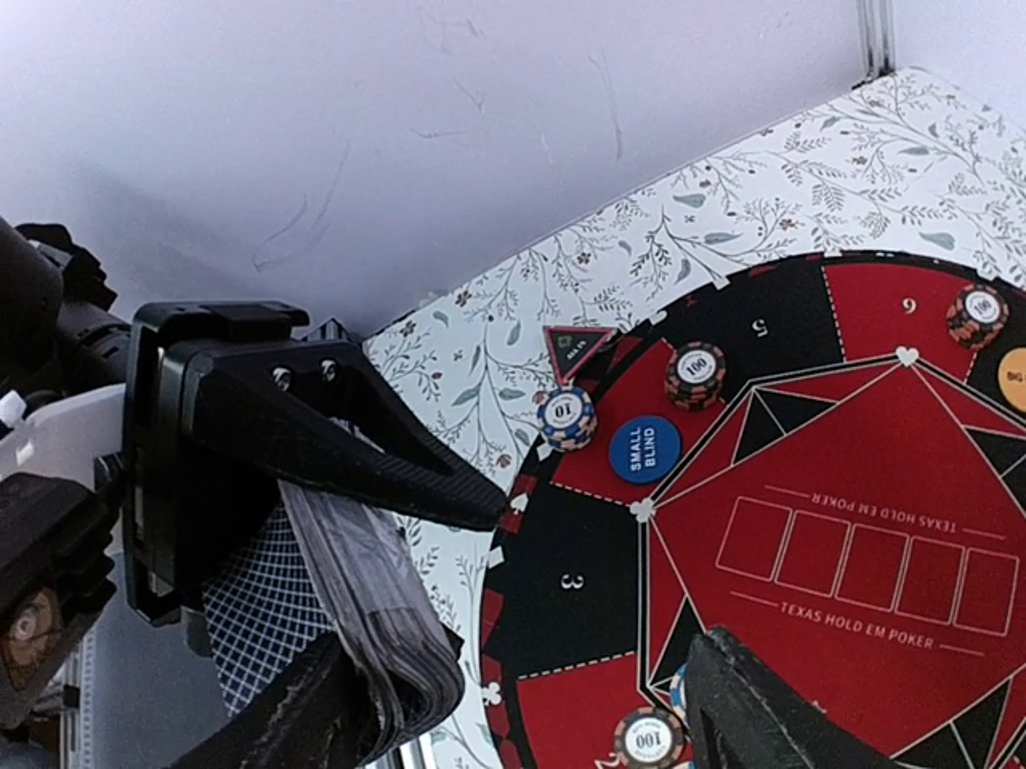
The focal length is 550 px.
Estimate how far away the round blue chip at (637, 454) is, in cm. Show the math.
Physical span ~ 4.9 cm
Edges: (614, 470), (675, 429)
Span in pixels = sqrt((675 - 614)**2 + (470 - 429)**2) = 73 px
Depth = focal length * physical span / span in pixels = 550 * 4.9 / 73 = 36.9 cm
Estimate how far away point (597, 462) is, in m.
0.36
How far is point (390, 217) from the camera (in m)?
0.53
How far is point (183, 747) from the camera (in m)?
0.37
